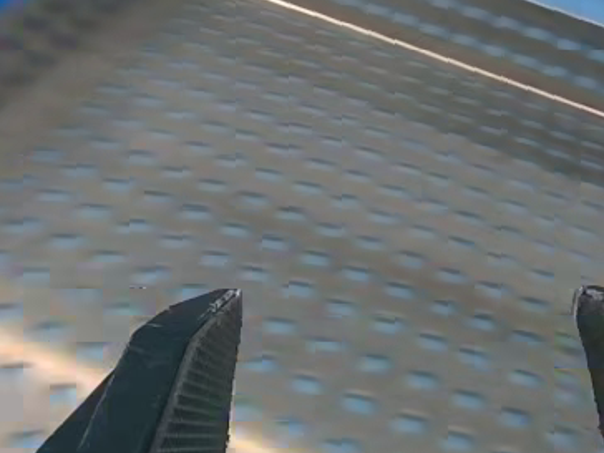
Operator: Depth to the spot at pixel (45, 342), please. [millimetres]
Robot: ~212 millimetres
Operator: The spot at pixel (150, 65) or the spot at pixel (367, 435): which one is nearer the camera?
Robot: The spot at pixel (367, 435)
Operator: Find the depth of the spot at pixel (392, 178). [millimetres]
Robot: ~292 millimetres
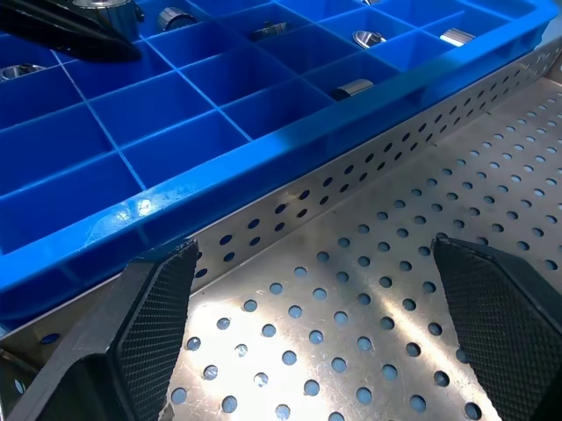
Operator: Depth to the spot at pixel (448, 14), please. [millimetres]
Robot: ~290 millimetres
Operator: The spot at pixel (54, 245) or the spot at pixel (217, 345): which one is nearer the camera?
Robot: The spot at pixel (54, 245)
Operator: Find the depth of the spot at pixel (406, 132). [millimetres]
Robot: ~212 millimetres
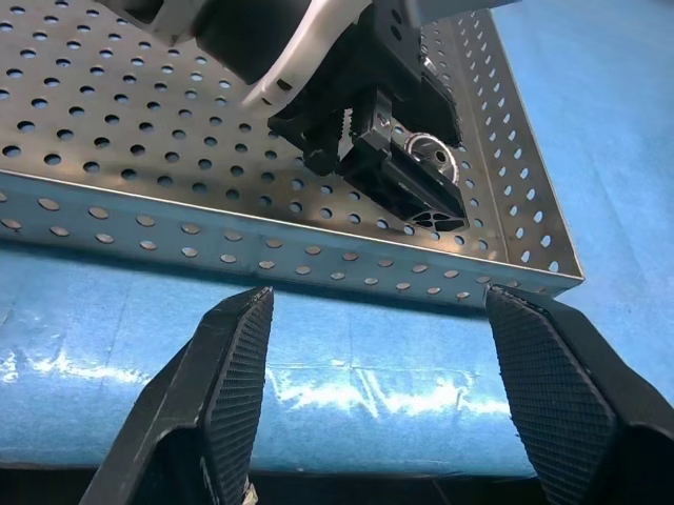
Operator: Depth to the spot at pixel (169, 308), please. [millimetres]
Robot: ~174 millimetres
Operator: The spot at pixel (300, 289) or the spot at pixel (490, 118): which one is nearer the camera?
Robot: The spot at pixel (300, 289)
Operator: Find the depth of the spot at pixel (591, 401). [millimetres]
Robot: ~63 millimetres
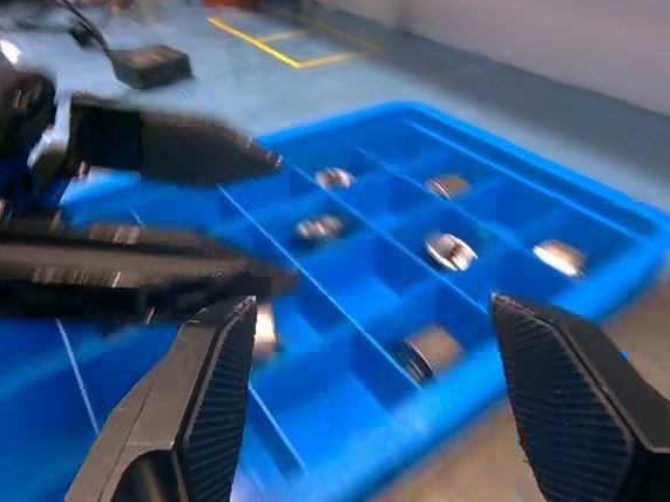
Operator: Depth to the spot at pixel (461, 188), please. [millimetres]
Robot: ~314 millimetres
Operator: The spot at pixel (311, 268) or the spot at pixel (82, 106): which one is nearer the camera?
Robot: The spot at pixel (82, 106)
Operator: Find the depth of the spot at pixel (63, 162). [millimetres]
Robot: ~153 millimetres
